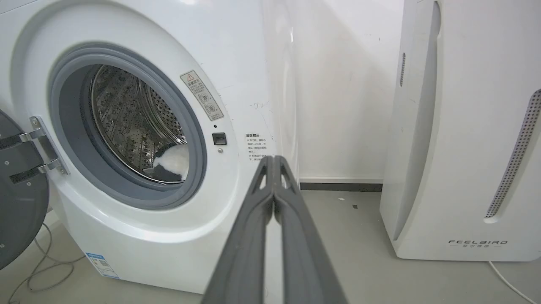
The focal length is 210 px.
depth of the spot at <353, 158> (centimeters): 86.5
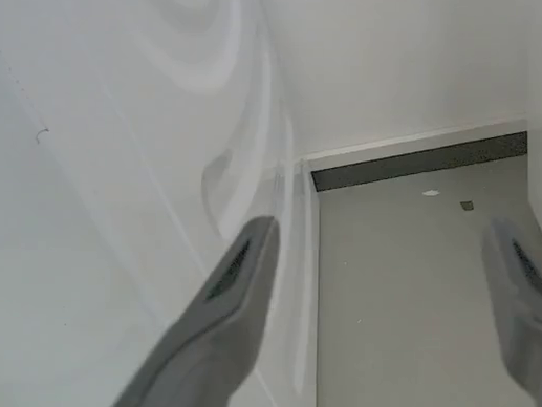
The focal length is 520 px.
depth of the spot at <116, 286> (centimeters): 25.5
